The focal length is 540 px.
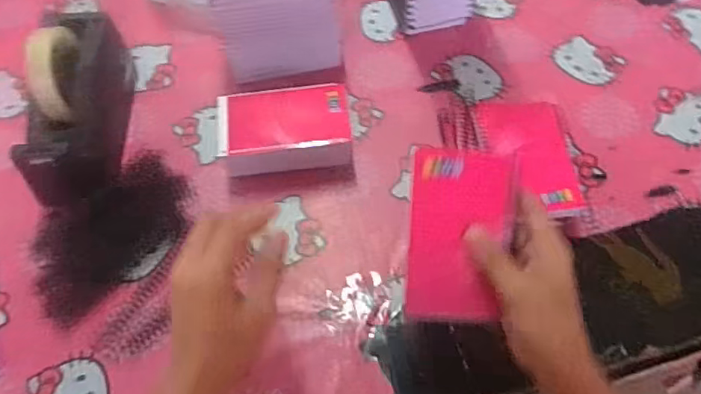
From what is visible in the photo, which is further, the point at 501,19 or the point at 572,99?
the point at 501,19

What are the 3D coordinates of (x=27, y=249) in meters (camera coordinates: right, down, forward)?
(-0.342, 0.056, 0.574)

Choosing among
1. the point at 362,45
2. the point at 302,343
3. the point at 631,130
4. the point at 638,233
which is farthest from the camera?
the point at 362,45

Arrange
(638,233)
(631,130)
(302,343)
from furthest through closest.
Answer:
1. (631,130)
2. (638,233)
3. (302,343)

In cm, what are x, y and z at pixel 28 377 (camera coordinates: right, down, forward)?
(-30.4, 17.0, 51.2)

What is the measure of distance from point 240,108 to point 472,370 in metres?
0.366

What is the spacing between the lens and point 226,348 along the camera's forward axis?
36.6 centimetres

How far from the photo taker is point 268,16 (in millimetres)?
587

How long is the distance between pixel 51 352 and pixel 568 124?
0.611 meters

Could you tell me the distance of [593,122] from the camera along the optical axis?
0.646m

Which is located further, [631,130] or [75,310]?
[631,130]

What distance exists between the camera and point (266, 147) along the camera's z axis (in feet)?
1.892

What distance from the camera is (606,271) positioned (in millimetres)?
564

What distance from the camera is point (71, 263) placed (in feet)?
1.829

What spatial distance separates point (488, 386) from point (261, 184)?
0.318 m

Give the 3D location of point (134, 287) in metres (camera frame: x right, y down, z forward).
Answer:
(-0.220, 0.093, 0.554)

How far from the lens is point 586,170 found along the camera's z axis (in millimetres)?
616

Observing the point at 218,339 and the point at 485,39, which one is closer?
the point at 218,339

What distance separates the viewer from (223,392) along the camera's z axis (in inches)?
14.77

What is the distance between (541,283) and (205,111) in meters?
0.451

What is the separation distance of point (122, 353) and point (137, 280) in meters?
0.074

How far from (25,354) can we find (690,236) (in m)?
0.687

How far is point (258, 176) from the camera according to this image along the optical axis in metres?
0.612
